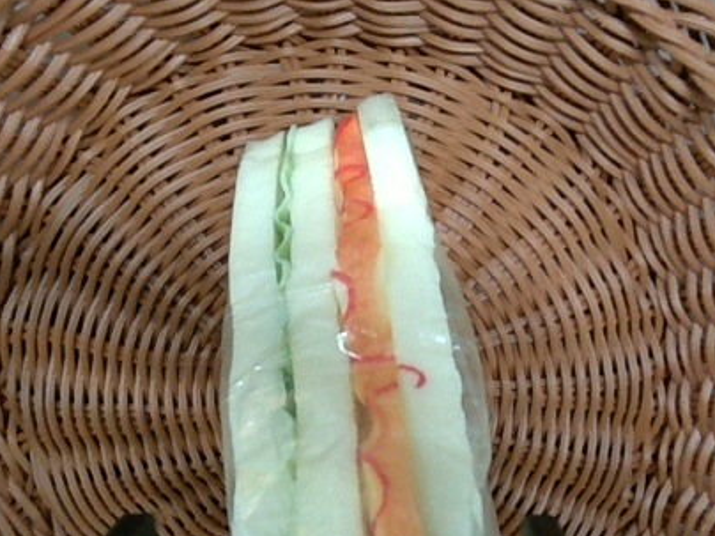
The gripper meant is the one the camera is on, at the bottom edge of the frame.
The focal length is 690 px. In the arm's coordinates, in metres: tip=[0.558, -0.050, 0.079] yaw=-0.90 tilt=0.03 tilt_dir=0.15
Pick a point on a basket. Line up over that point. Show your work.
Basket: pixel (34, 144)
Where the gripper would land: (345, 533)
Offset right in the image ≈ -0.092 m
Offset up in the image ≈ 0.098 m
Image right, in the arm's axes = (cos(yaw), sin(yaw)) = (cos(-0.90), sin(-0.90)) = (0.622, -0.783)
Image up, in the arm's axes = (-sin(yaw), cos(yaw)) = (0.783, 0.622)
Move = offset right × image right + offset up × image up = -0.092 × (0.622, -0.783) + 0.098 × (0.783, 0.622) = (0.020, 0.133) m
Goal = tip + move = (0.558, -0.050) + (0.020, 0.133) = (0.578, 0.083) m
Length of the move = √(0.020² + 0.133²) = 0.134 m
Already lined up (within 0.02 m)? 0.134 ≥ 0.02, so no
